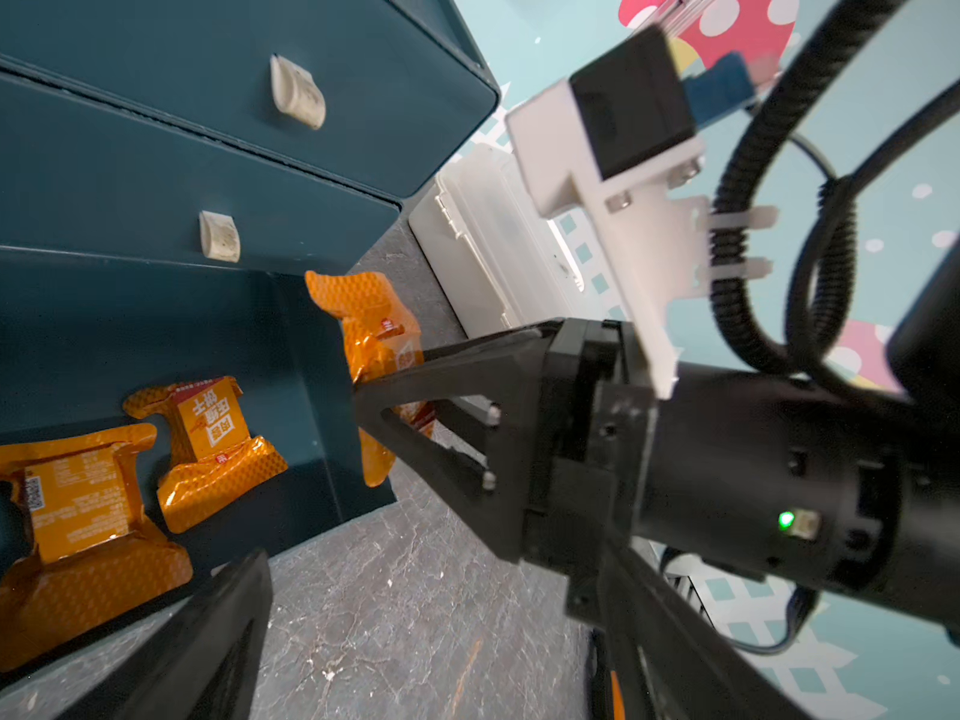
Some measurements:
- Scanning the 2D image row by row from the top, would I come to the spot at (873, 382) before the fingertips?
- Yes.
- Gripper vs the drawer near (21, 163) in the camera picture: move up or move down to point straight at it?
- Up.
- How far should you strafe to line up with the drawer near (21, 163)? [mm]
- 134mm to the left.
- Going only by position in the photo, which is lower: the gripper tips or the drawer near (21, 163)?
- The gripper tips.
